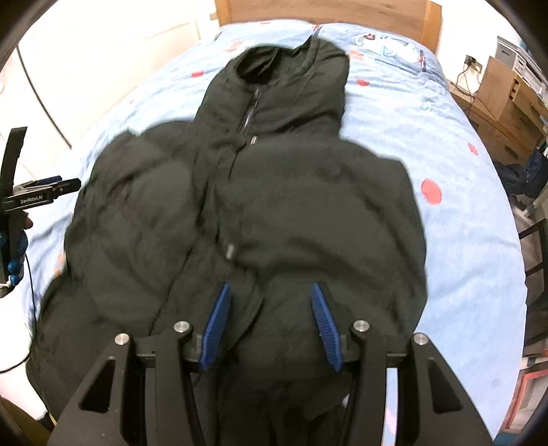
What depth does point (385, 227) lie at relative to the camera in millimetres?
158

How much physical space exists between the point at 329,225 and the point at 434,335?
0.639ft

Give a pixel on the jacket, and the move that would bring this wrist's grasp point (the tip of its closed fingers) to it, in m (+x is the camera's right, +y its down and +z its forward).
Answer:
(308, 205), offset (0.029, -0.057, 0.037)

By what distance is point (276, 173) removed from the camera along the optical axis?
25.6 centimetres

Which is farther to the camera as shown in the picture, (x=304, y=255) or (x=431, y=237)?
(x=431, y=237)

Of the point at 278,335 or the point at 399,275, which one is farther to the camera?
the point at 399,275

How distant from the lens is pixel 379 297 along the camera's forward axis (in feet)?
0.435

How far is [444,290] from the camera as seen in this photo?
0.191 metres

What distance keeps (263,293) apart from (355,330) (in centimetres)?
7.3

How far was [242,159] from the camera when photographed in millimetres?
272

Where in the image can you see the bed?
[462, 240]

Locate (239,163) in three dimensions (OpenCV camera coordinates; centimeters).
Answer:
(-4.2, -9.0, 27.1)

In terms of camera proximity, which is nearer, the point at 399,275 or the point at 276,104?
the point at 399,275

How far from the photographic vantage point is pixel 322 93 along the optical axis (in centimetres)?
27.8

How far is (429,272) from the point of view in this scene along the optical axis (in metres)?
0.206

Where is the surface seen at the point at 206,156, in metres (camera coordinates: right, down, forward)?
(-0.093, -0.107, 0.279)

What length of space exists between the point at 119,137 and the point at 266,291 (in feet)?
1.109

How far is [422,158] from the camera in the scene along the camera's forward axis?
0.296 m

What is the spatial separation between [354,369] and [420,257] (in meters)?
0.137

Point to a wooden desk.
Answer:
[506,102]
